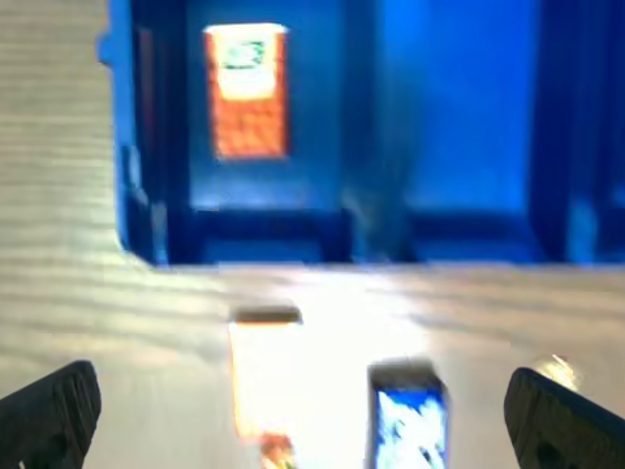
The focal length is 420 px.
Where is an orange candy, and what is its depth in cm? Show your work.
Position in the image: (246, 89)
Opposite edges: (208, 90), (285, 90)
Size in pixels = 285 − 208 = 77 px
Actual size ≈ 3.7 cm
Distance from the camera = focal length × actual size ÷ size in pixels = 420 × 3.7 ÷ 77 = 20.2 cm
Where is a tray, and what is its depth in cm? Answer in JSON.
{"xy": [457, 241], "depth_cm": 21.5}
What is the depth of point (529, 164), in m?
0.225
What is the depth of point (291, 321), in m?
0.241
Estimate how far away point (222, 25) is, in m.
0.217
